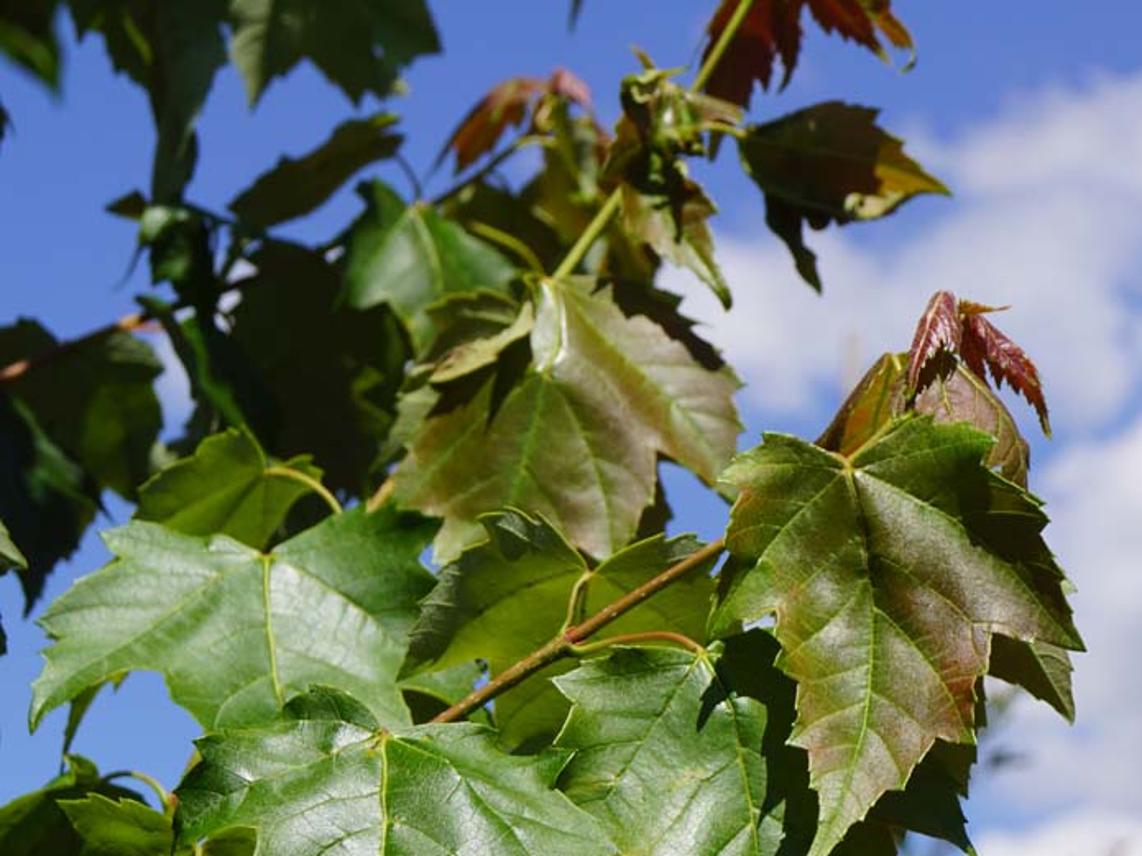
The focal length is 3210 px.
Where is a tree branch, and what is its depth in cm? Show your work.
Pixel: (579, 633)
Edge pixels: (436, 720), (722, 543)
Apparent size = √((722 - 436)² + (720 - 543)²) = 336 px
Real size ≈ 7.6 cm
Depth = focal length · real size / apparent size = 3210 · 7.6 / 336 = 72.6 cm
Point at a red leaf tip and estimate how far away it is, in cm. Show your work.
Pixel: (971, 349)
Edge pixels: (919, 319), (1044, 391)
Apparent size = √((1044 - 919)² + (391 - 319)²) = 144 px
Real size ≈ 3.2 cm
Depth = focal length · real size / apparent size = 3210 · 3.2 / 144 = 71.3 cm
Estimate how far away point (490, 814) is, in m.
0.68
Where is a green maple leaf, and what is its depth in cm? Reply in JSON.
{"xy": [722, 828], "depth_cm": 70.9}
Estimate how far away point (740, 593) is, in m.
0.70
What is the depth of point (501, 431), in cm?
88.6
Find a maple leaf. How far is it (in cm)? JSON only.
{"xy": [888, 595], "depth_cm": 69.9}
